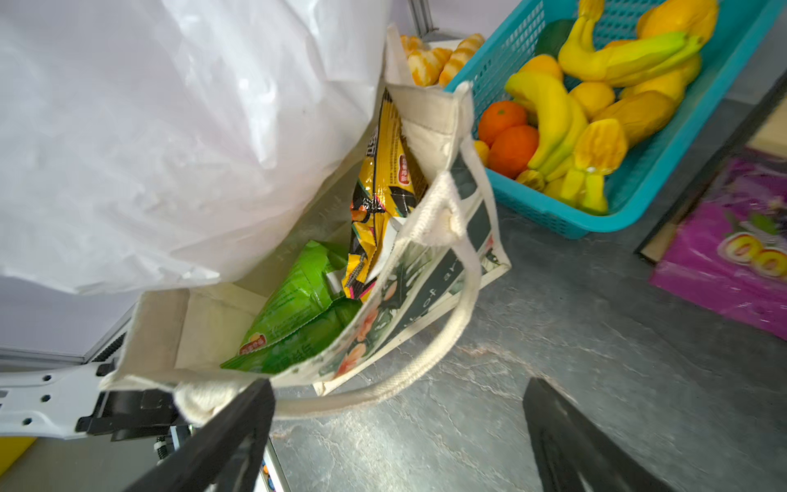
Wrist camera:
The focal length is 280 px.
If the camera pans right, does the teal basket at 654,165 leave the frame earlier or later than whatever is at the centre right now? later
Which side of the image centre is crowded by the purple snack bag at 722,267, left or right? right
